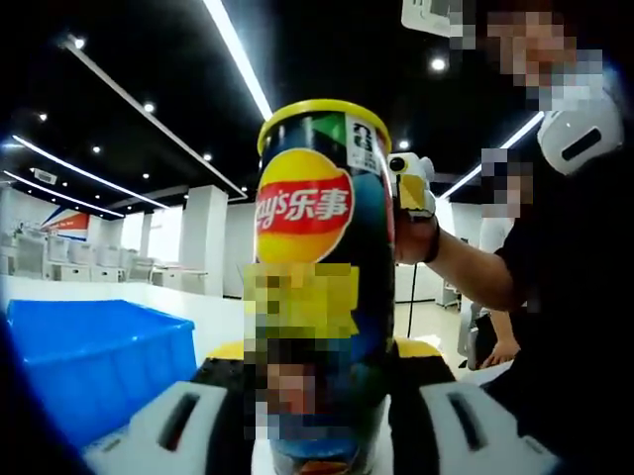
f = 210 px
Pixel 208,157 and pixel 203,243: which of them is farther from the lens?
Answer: That's pixel 203,243.
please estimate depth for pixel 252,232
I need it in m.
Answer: I'd say 4.77m.
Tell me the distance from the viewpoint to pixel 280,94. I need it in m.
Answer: That's 2.10m.
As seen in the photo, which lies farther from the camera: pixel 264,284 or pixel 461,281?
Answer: I think pixel 461,281.
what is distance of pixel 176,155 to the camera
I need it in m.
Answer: 2.92m or so.
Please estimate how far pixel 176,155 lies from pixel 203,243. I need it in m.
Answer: About 1.84m.
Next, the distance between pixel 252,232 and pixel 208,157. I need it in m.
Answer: Roughly 2.19m.
